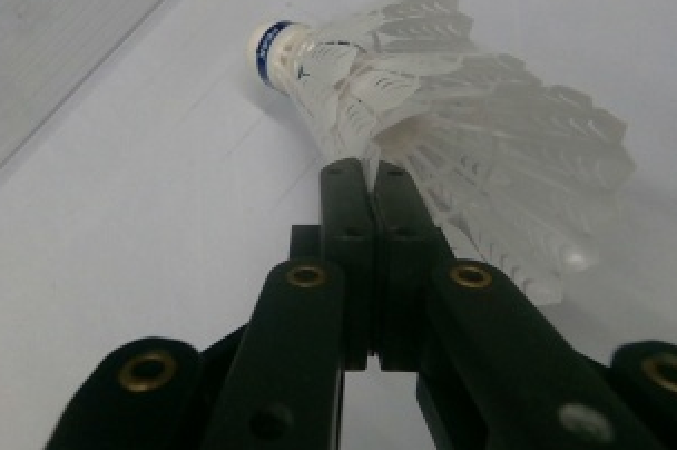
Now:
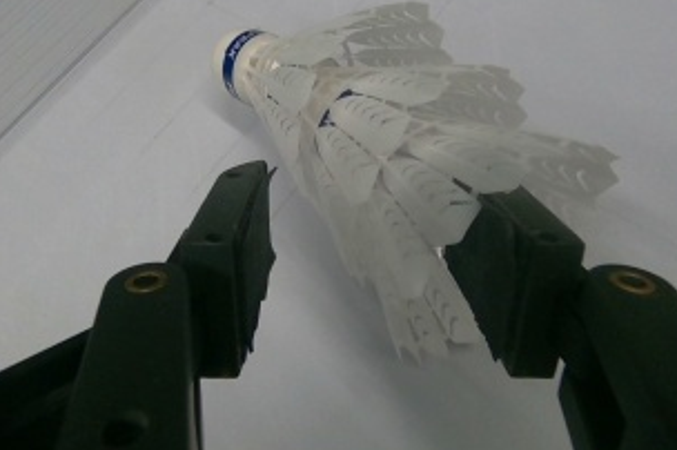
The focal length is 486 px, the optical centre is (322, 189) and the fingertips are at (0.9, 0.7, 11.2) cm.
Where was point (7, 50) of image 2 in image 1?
[63, 29]
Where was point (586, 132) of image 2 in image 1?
[602, 100]
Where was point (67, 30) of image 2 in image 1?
[116, 10]
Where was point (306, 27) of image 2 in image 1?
[336, 13]
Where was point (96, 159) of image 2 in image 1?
[141, 128]
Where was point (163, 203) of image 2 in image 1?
[200, 167]
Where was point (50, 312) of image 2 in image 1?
[101, 263]
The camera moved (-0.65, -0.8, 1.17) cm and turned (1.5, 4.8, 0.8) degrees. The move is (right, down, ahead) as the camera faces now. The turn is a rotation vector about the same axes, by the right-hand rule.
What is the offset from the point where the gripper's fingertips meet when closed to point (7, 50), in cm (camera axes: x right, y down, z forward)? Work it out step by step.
Same point in image 1: (63, 29)
Lens distortion: small, but there's too little parallax to triangulate reliably
Depth by eye ≈ 22.4 cm
Right of the camera = (x - centre x) * depth / focal length = (7 - 322) * 22.4 / 486 = -14.5 cm
Down from the camera = (y - centre y) * depth / focal length = (50 - 189) * 22.4 / 486 = -6.4 cm
From the fingertips = (right, down, depth) - fingertips = (-14.5, -6.4, 22.4) - (0.9, 0.7, 11.2) = (-15.4, -7.1, 11.2) cm
Between the fingers? no
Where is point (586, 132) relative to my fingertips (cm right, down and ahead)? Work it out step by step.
Same point in image 1: (602, 100)
Lens distortion: small
Without the rotation = (602, 100) rotated by (-1.5, -4.8, -0.8) degrees = (548, 113)
Shift in x = 548 - 586 = -38 px
Pixels from centre = 548 - 322 = 226 px
Depth = (focal length * move right - pixels from centre * move ahead) / shift = (486 * (-0.65) - 226 * 1.17) / (-38) = (-315.9 - 264.42) / (-38) = -580.32 / (-38) = 15.3 cm
Right of the camera = (x - centre x) * depth / focal length = (586 - 322) * 15.3 / 486 = 8.3 cm
Down from the camera = (y - centre y) * depth / focal length = (132 - 189) * 15.3 / 486 = -1.8 cm
From the fingertips = (right, down, depth) - fingertips = (8.3, -1.8, 15.3) - (0.9, 0.7, 11.2) = (7.4, -2.5, 4.1) cm
Between the fingers? no
